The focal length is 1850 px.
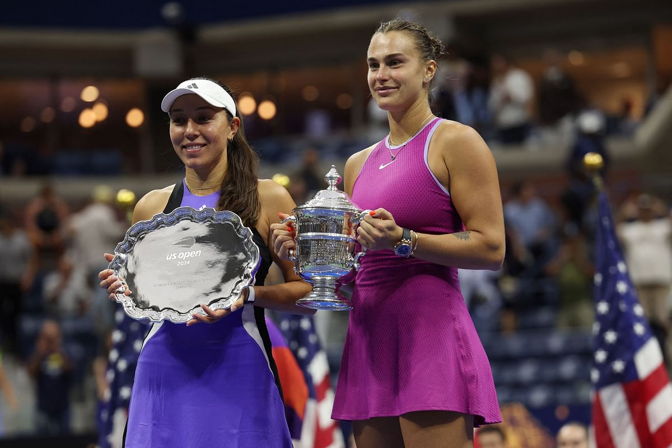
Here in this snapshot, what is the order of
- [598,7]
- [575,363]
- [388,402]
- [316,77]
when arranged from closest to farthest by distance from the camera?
[388,402]
[575,363]
[598,7]
[316,77]

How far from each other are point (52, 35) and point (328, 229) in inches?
1150

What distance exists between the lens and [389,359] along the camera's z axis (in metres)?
5.43

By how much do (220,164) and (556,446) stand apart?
7659 millimetres

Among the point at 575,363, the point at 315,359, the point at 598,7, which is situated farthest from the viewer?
the point at 598,7

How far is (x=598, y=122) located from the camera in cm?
2106

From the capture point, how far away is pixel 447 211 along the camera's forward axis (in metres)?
5.50

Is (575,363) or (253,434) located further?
(575,363)

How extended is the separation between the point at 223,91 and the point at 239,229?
542mm

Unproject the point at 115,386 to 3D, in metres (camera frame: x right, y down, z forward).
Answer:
(-1.17, 0.86, 9.83)

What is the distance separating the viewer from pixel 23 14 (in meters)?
33.8

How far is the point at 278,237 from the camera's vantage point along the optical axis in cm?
552

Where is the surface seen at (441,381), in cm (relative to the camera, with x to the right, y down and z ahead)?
(30, 44, 523)

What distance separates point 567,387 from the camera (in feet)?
57.3

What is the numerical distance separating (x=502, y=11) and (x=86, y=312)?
1143 cm

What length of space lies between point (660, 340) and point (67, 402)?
17.8 ft

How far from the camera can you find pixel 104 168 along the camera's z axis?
1345 inches

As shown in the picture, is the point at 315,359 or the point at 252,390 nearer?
the point at 252,390

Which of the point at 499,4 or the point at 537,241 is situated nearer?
the point at 537,241

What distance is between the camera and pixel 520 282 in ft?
64.4

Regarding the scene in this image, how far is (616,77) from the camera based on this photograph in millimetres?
33031

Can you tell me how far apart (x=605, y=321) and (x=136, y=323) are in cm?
245

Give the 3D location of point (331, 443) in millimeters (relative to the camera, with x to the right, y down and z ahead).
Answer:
(-23, 1228, 10352)
